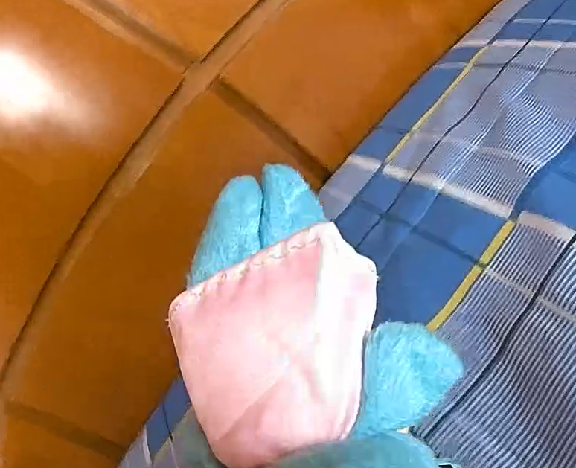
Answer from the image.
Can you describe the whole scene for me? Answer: A soft teal plush item with a stitched pink fabric piece is in the lower middle of the view, resting on blue, white and yellow plaid cloth. Next to the cloth is a shiny orange-brown surface divided into panels by grooves, with a bright reflection at the upper left.
Guess how far the panels at pixel <11, 79> is from the lens. Answer: 0.336 m
Which is the more faraway one, pixel <130, 264> or pixel <26, 53>? Answer: Pixel <130, 264>
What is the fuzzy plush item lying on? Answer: It is lying on the plaid fabric.
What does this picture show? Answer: A teal plush item with a pink fabric piece lies on blue plaid cloth beside a glossy orange-brown paneled surface.
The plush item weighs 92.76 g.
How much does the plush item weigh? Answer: The plush item weighs 92.76 g.
